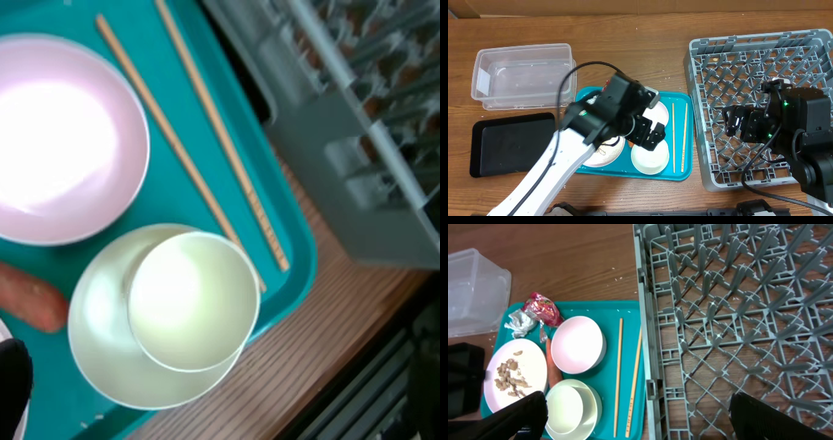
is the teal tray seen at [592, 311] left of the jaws Yes.
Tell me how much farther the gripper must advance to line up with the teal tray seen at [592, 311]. Close to 36.6cm.
